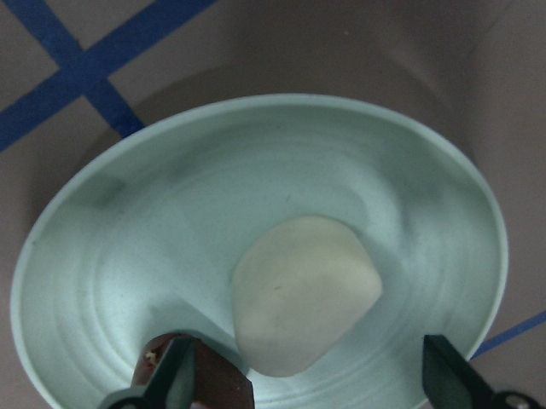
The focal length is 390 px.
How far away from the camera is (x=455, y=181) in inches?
5.86

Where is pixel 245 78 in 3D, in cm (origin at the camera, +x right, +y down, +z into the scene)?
(-1.1, -4.4, 13.9)

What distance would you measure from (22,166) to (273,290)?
3.96 inches

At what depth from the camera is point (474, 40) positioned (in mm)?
145

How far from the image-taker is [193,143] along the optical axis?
5.40 inches

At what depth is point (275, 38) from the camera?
0.439 feet

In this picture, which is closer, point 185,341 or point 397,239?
point 185,341

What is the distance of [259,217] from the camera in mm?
165

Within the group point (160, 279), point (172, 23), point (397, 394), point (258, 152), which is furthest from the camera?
point (397, 394)

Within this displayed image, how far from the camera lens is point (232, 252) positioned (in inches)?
6.73

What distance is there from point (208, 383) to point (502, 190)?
15.7cm

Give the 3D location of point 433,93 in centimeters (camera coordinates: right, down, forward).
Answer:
(6.1, -4.3, 15.2)

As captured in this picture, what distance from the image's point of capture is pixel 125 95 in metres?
0.135

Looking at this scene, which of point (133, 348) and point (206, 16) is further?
point (133, 348)

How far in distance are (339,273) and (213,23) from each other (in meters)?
0.094

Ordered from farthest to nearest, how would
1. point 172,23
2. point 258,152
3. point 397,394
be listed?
point 397,394
point 258,152
point 172,23

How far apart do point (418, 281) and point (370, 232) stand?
40 mm

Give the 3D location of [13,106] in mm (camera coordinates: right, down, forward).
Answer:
(-88, -32, 131)

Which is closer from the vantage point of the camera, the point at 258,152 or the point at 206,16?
the point at 206,16

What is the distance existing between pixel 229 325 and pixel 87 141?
0.106m

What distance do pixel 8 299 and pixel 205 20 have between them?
0.142 m

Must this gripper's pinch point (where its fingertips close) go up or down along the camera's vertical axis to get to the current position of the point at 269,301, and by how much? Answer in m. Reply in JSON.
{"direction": "up", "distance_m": 0.024}

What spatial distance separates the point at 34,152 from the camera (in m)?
0.140

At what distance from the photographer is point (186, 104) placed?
0.140 metres

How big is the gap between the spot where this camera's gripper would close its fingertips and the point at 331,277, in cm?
4.0

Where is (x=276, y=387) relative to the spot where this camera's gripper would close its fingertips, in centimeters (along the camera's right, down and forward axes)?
(-1.2, 4.2, 5.6)

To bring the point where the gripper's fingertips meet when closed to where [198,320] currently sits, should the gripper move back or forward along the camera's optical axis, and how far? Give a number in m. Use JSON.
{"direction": "forward", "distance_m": 0.026}
